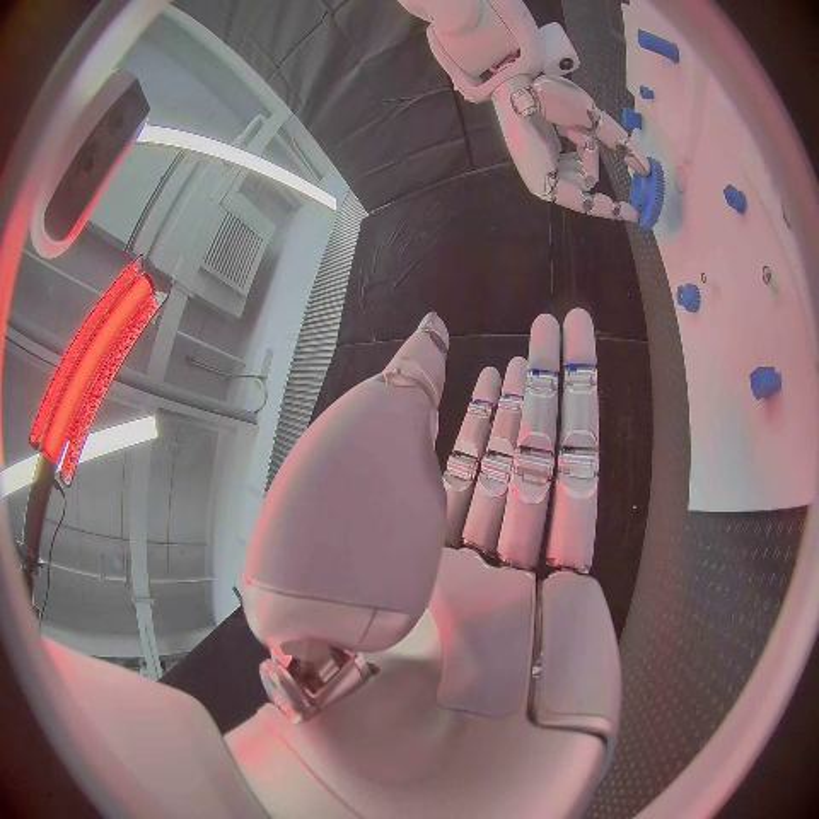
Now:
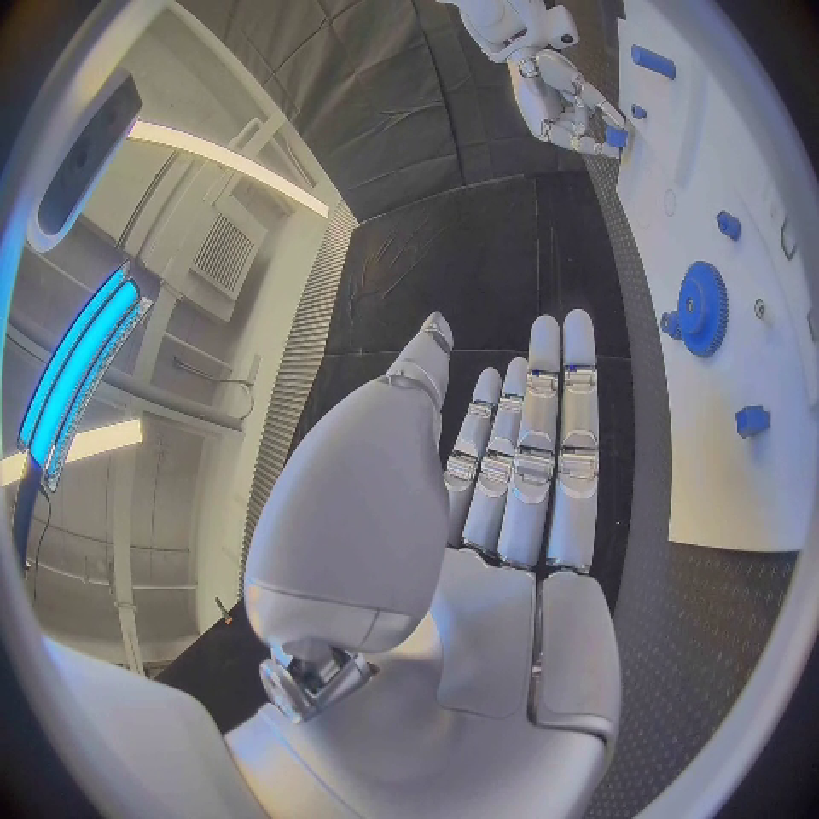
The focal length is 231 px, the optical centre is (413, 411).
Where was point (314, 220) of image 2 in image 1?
[323, 213]
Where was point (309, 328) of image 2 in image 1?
[321, 320]
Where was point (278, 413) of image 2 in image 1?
[292, 405]
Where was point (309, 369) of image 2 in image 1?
[322, 360]
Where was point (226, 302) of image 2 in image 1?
[237, 298]
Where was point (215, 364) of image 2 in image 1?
[228, 359]
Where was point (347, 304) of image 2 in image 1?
[358, 294]
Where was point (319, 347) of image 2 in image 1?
[332, 338]
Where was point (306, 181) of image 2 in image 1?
[312, 175]
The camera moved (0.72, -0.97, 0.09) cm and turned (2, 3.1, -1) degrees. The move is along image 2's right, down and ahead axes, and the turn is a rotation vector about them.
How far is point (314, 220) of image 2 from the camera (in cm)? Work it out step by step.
Same point in image 1: (323, 213)
Lens distortion: too large to triangulate
Estimated depth: about 170.3 cm
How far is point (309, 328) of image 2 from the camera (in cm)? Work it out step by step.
Same point in image 1: (321, 320)
Lens distortion: too large to triangulate
Estimated depth: about 129.1 cm
